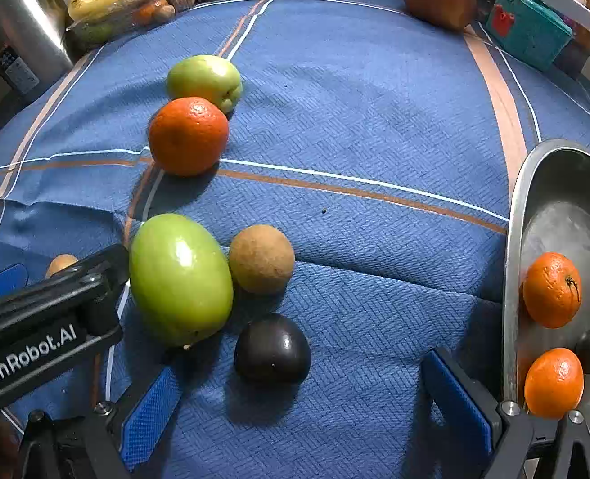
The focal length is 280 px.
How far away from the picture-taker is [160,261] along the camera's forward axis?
3.26 inches

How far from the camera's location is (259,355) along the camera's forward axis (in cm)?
8.6

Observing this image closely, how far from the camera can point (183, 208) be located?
12.6 centimetres

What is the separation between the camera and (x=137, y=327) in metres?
0.109

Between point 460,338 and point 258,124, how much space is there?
0.145 meters

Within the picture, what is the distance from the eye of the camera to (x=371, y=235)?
0.379 ft

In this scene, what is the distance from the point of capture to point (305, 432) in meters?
0.091

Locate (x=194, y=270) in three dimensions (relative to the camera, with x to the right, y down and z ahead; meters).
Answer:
(-0.032, 0.009, 0.084)

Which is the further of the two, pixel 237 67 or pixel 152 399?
pixel 237 67

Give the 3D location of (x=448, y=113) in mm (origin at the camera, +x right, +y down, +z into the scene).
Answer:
(91, -79, 136)

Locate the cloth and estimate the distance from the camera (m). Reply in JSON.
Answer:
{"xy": [350, 118], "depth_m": 0.138}

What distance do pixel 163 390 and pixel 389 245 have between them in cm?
10.7

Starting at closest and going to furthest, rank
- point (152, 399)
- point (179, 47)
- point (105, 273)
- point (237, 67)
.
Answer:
point (152, 399)
point (105, 273)
point (237, 67)
point (179, 47)

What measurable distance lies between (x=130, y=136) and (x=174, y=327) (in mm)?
134

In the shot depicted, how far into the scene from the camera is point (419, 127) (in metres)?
0.134

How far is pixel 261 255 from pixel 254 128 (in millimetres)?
78

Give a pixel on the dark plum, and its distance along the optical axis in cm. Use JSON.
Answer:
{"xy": [272, 349], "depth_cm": 8.7}

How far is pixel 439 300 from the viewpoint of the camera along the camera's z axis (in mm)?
106

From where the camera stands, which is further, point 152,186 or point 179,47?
point 179,47
